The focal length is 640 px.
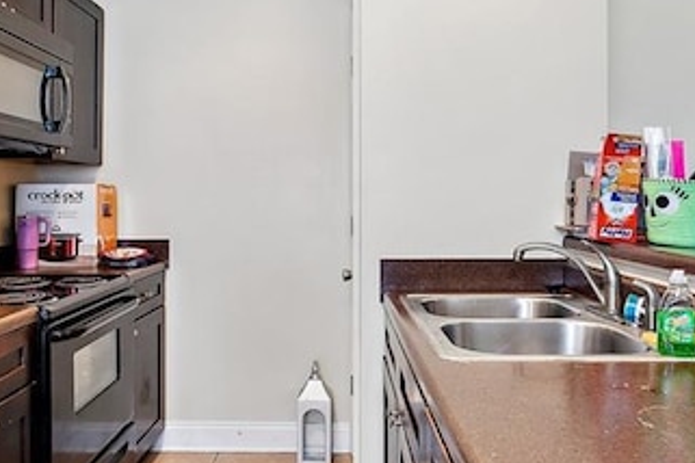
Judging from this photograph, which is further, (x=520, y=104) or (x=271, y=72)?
(x=271, y=72)

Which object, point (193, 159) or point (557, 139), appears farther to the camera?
point (193, 159)

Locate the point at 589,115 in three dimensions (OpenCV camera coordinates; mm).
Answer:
(830, -402, 2175)

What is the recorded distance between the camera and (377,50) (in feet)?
7.03

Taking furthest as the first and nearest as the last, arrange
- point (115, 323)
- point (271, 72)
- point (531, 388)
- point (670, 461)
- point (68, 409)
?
point (271, 72) > point (115, 323) > point (68, 409) > point (531, 388) > point (670, 461)

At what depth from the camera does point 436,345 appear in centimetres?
143

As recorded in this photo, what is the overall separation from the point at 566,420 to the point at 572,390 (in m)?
0.16

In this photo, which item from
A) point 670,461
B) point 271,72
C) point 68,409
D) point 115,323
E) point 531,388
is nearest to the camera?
point 670,461

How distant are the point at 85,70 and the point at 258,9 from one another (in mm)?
879

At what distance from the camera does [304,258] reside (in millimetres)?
3182

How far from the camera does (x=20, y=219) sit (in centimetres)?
282

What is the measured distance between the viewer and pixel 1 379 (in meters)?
1.65

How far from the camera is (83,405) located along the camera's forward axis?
2080mm

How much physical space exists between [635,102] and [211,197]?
2.38 metres

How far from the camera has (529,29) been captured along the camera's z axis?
84.5 inches

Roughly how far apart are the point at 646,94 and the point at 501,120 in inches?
70.9

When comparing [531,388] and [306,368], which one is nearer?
[531,388]

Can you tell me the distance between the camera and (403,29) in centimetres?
214

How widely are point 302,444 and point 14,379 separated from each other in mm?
1568

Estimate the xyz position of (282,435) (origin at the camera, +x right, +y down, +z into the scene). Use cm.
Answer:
(-32, 99, 320)

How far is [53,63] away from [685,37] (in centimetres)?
324

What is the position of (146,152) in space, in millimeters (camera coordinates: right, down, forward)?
(-1002, -399, 3129)

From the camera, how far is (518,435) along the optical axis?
0.90 meters
